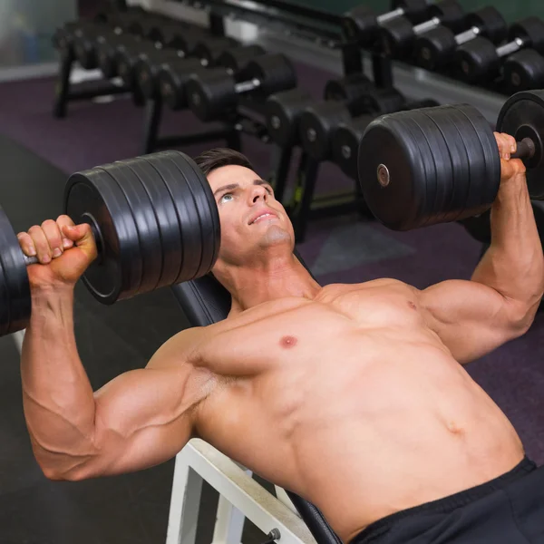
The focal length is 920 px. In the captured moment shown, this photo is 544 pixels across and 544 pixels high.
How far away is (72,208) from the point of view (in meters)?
1.49

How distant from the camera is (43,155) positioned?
15.0 feet

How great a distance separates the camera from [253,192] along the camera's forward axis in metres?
1.74

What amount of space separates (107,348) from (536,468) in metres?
1.70

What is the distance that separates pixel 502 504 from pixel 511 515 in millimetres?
21

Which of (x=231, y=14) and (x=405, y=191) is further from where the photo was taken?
(x=231, y=14)

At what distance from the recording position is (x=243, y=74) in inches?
151

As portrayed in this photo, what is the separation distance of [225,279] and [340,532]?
573mm

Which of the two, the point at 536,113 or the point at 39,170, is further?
the point at 39,170

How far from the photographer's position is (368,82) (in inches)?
142

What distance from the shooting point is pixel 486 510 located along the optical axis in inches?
53.0

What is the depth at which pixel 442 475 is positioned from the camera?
1.39 metres

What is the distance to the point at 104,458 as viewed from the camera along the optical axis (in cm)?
140

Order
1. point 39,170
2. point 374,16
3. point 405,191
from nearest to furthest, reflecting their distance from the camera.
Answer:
point 405,191 < point 374,16 < point 39,170

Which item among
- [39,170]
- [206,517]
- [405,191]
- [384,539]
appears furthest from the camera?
[39,170]

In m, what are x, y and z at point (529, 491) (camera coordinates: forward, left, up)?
(1.39, -0.39, -0.33)

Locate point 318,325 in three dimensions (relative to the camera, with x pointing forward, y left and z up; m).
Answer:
(1.55, -0.08, -0.09)

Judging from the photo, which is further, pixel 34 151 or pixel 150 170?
pixel 34 151

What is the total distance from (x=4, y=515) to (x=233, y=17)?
9.19ft

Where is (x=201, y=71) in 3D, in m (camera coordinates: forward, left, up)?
(3.71, 0.28, 0.81)

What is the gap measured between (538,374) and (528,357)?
0.32ft

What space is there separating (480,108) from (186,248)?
3840mm

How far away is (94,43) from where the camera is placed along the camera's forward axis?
4.57 metres
